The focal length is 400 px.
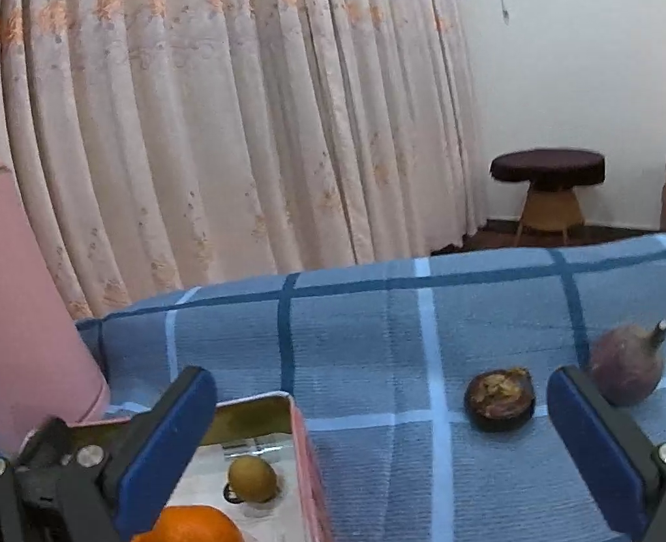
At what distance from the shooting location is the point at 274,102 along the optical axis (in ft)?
3.970

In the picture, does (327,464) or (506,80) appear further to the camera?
(506,80)

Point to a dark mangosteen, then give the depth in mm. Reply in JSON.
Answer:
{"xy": [500, 399], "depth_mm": 202}

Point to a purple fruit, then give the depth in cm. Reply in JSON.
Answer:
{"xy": [627, 363], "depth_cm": 17.4}

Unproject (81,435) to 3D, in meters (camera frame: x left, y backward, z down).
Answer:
(0.172, -0.213, 0.110)

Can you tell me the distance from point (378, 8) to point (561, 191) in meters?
1.241

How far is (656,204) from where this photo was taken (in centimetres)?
177.6

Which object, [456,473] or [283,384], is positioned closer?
[456,473]

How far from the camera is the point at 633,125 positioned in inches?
66.78

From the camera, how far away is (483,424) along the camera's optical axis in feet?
0.671

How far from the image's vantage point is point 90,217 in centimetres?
80.9

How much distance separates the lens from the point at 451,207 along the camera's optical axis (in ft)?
6.962

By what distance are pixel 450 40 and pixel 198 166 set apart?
168.0 centimetres

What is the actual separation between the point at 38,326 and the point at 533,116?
2.514 metres

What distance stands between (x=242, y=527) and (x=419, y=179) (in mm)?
1885

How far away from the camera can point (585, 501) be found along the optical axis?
14.2 centimetres

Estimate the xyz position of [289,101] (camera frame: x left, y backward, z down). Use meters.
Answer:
(0.150, -1.214, -0.545)

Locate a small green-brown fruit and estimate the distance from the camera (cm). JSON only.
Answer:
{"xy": [252, 477], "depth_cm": 18.9}

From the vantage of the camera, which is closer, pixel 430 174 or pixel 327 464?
pixel 327 464

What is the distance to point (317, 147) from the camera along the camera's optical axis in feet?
4.173
